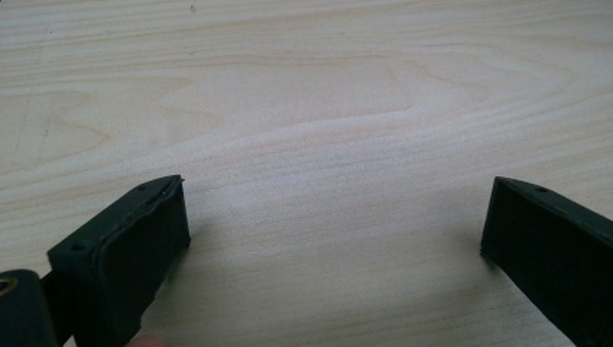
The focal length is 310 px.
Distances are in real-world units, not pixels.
[INFO] point column 402, row 171 distance from point column 146, row 190: 0.080m
[INFO] depth of point column 70, row 185: 0.108m
[INFO] depth of point column 219, row 117: 0.120m
[INFO] point column 427, row 145 observed depth: 0.114m
[INFO] point column 146, row 190 camera distance: 0.077m
[INFO] point column 427, row 145 ↔ point column 206, row 175 distance: 0.080m
